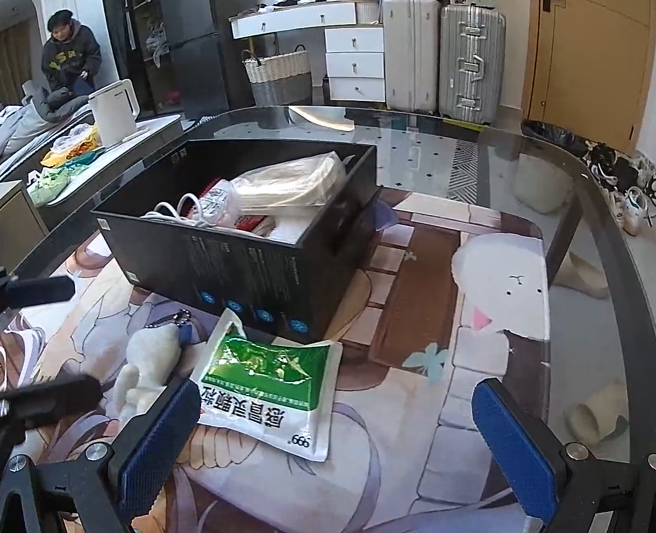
### How far is the point at column 438, row 369 from me, looking through this camera? Measure in centimeters. Digits only.
16.7

### Is the point at column 192, row 420 more remote from the camera than the point at column 68, row 185?
No.

### The point at column 170, row 76 — depth? Measure in centimeters. Digits only.
214.0

### camera to the point at column 91, row 149 distance pls
Measure in centimeters. Digits only.
97.1

### How far from the point at column 435, row 475 is the point at column 438, row 369? Measure in centimeters. Digits only.
5.9

